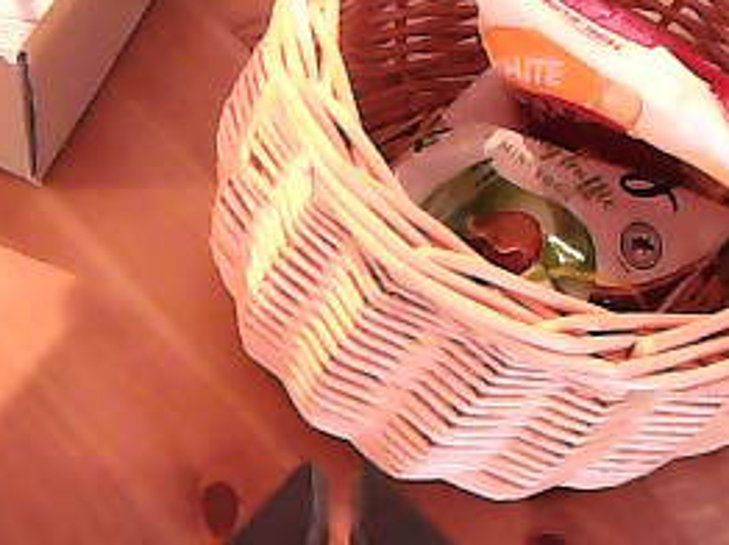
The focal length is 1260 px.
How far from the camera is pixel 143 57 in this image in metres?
0.452

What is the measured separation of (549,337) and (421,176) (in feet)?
0.337

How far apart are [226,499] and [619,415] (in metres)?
0.127

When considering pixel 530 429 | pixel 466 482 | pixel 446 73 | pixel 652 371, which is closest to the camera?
pixel 652 371

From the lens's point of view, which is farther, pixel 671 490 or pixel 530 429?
pixel 671 490

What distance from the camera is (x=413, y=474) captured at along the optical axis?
376 mm

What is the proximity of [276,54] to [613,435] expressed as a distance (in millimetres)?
132

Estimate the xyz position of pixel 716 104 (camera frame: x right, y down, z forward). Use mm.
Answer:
(96, -46, 346)

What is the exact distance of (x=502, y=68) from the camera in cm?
36.1

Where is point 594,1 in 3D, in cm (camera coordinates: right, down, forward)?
(6.8, -8.1, 37.5)

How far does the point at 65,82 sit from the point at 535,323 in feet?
0.601

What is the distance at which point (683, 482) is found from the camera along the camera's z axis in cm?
41.3

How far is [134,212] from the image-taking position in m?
0.422

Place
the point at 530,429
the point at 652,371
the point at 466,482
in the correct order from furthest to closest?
the point at 466,482
the point at 530,429
the point at 652,371

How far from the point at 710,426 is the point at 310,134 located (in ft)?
0.433

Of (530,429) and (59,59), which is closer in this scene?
(530,429)

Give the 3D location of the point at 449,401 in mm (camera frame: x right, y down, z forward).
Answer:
(22, 33, 327)

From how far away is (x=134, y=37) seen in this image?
45.5 centimetres

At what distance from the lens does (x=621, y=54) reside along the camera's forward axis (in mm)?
341

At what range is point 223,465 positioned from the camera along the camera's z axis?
38.7 cm

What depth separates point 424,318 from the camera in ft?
0.986

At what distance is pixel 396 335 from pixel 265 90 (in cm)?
7.0
